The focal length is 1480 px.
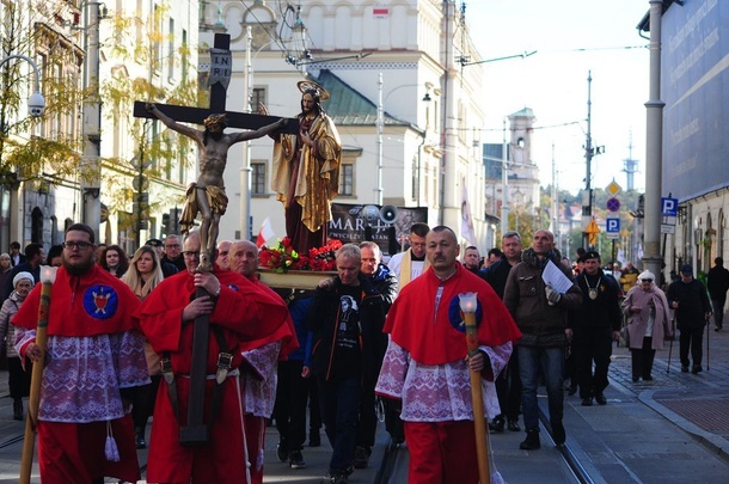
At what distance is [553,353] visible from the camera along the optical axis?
13.5 metres

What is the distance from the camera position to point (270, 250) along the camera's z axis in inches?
640

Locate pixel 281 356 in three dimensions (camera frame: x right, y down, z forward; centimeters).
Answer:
(-50, 69, 884)

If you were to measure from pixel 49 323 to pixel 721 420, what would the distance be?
9434mm

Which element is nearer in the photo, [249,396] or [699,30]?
[249,396]

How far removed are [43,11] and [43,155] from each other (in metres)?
5.74

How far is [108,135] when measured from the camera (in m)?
44.0

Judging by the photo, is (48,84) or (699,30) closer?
(48,84)

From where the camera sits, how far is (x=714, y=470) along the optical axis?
12.3 m

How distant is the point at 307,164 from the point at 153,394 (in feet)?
27.2

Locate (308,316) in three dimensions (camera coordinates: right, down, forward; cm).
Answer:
(-43, 58, 1157)

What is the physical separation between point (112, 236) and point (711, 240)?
20124mm

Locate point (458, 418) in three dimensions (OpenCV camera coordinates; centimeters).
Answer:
(53, 99, 830)

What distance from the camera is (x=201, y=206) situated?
30.6 feet

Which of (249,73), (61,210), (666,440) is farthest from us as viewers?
(249,73)

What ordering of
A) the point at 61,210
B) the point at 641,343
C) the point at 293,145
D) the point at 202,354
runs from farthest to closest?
the point at 61,210
the point at 641,343
the point at 293,145
the point at 202,354

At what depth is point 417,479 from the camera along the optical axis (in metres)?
8.21

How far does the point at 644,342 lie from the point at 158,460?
45.6 ft

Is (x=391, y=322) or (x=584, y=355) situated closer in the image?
(x=391, y=322)

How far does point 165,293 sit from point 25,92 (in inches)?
965

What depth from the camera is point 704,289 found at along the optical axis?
23.2m

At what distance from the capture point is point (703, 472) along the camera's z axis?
1217 centimetres

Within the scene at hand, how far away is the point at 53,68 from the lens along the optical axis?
101ft
